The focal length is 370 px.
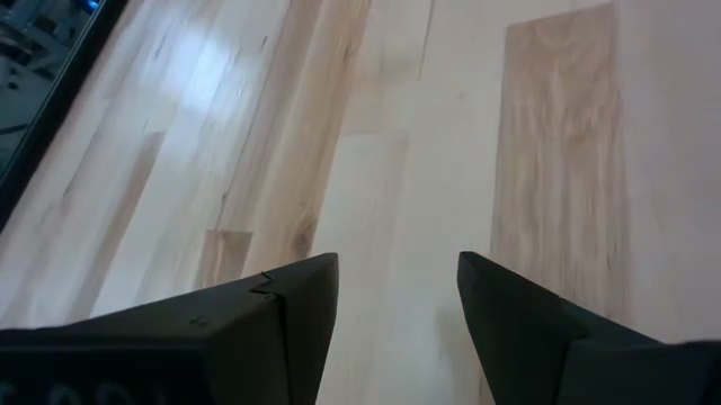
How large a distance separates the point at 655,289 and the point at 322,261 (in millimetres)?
111

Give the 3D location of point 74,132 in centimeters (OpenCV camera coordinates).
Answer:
(-32.0, -8.2, 40.0)

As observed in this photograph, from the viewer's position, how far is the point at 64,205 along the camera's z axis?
34.2 cm

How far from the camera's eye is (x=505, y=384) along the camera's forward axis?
3.09 inches

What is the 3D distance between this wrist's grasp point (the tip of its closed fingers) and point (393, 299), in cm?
5.5

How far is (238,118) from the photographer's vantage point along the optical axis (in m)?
0.265

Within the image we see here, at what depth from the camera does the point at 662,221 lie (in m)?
0.126

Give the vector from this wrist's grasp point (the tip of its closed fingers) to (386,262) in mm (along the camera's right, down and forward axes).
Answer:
(0, 7, 58)

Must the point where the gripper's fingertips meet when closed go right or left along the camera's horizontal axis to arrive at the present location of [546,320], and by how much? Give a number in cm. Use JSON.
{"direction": "right", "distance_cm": 2.2}

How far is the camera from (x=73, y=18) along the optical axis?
9.592 feet

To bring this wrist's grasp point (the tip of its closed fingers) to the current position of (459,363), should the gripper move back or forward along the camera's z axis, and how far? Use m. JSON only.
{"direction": "forward", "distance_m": 0.029}

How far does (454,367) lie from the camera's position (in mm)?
138

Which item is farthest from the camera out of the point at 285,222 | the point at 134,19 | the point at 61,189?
the point at 134,19

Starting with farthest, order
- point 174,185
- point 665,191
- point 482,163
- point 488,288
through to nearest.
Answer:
point 174,185 → point 482,163 → point 665,191 → point 488,288

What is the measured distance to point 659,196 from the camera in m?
0.129

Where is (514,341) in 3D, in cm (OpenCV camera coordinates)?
(3.0, 2.7, 7.3)

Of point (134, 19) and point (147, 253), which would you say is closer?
point (147, 253)

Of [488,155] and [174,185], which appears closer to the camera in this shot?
[488,155]

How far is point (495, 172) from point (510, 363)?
101mm

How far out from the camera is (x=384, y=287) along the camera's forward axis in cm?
16.4

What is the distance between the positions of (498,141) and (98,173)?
35.0cm

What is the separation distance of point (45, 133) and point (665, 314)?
0.567 m

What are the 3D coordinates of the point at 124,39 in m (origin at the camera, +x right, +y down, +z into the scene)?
(-0.292, -0.203, 0.441)

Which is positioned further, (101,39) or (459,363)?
(101,39)

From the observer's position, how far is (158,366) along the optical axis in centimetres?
3.6

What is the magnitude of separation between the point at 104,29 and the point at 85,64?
0.058 meters

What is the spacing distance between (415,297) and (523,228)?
2.07 inches
